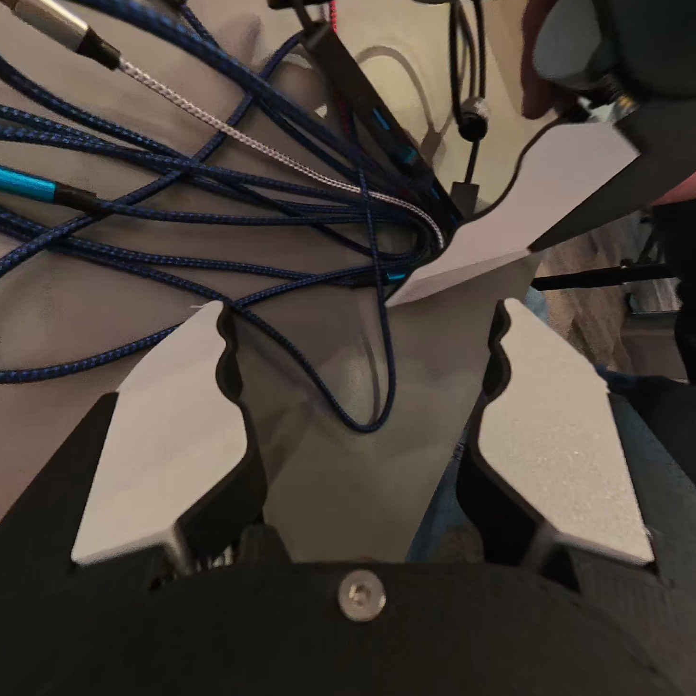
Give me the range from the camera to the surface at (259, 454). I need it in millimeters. 78
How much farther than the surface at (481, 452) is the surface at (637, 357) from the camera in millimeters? 2223
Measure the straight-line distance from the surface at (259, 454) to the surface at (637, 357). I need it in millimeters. 2859
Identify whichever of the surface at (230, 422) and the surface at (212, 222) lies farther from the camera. surface at (212, 222)
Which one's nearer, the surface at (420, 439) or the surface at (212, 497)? surface at (212, 497)
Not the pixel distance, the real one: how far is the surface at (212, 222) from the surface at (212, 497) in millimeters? 103
